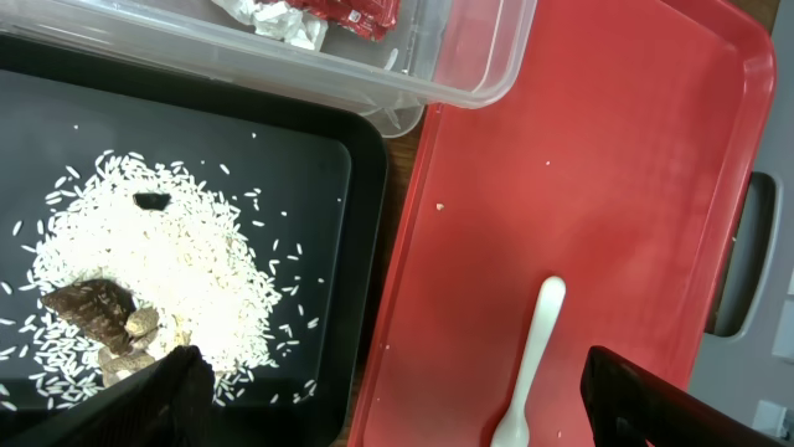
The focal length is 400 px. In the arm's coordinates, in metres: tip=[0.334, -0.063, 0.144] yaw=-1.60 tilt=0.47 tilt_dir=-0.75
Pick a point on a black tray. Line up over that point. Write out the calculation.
Black tray: pixel (161, 113)
Going straight down, the gripper lands at: (313, 255)
Offset right in the image ≈ -0.075 m
Offset up in the image ≈ 0.077 m
Image right, in the arm's axes = (cos(yaw), sin(yaw)) = (cos(-1.60), sin(-1.60)) = (-0.029, -1.000)
Image up, in the arm's axes = (-sin(yaw), cos(yaw)) = (1.000, -0.029)
Move = offset right × image right + offset up × image up = -0.075 × (-0.029, -1.000) + 0.077 × (1.000, -0.029) = (0.079, 0.073) m
Goal = tip + move = (0.334, -0.063) + (0.079, 0.073) = (0.413, 0.010) m
Distance to move = √(0.079² + 0.073²) = 0.108 m
Lined up before moving (within 0.02 m)? 0.108 ≥ 0.02, so no
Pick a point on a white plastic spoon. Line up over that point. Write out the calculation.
White plastic spoon: pixel (550, 298)
Going straight down, the gripper lands at: (313, 255)
Offset right in the image ≈ 0.172 m
Offset up in the image ≈ -0.041 m
Image right, in the arm's axes = (cos(yaw), sin(yaw)) = (cos(-1.60), sin(-1.60)) = (-0.029, -1.000)
Image up, in the arm's axes = (-sin(yaw), cos(yaw)) = (1.000, -0.029)
Move = offset right × image right + offset up × image up = 0.172 × (-0.029, -1.000) + (-0.041) × (1.000, -0.029) = (-0.046, -0.171) m
Goal = tip + move = (0.334, -0.063) + (-0.046, -0.171) = (0.288, -0.234) m
Distance to move = √((-0.046)² + (-0.171)²) = 0.177 m
Lined up before moving (within 0.02 m)? 0.177 ≥ 0.02, so no
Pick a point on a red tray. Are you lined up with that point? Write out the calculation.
Red tray: pixel (583, 175)
Going straight down, the gripper lands at: (313, 255)
Offset right in the image ≈ 0.200 m
Offset up in the image ≈ 0.050 m
Image right, in the arm's axes = (cos(yaw), sin(yaw)) = (cos(-1.60), sin(-1.60)) = (-0.029, -1.000)
Image up, in the arm's axes = (-sin(yaw), cos(yaw)) = (1.000, -0.029)
Move = offset right × image right + offset up × image up = 0.200 × (-0.029, -1.000) + 0.050 × (1.000, -0.029) = (0.044, -0.201) m
Goal = tip + move = (0.334, -0.063) + (0.044, -0.201) = (0.378, -0.264) m
Distance to move = √(0.044² + (-0.201)²) = 0.206 m
Lined up (within 0.02 m)? 0.206 ≥ 0.02, so no
